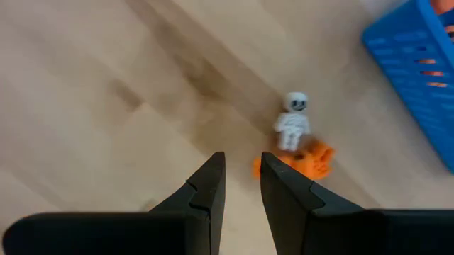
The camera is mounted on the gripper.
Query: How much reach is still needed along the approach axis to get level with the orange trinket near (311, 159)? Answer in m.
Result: Approximately 0.024 metres
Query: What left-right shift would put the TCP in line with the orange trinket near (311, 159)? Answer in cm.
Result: Right: 4.0 centimetres
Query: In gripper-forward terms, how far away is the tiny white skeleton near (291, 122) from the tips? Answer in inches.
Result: Approximately 1.3 inches
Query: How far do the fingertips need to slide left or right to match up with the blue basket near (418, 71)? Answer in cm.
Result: Right: 8.5 centimetres
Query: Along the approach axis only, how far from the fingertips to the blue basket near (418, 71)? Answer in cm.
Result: Approximately 2.0 centimetres
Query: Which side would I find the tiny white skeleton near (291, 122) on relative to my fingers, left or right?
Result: Right
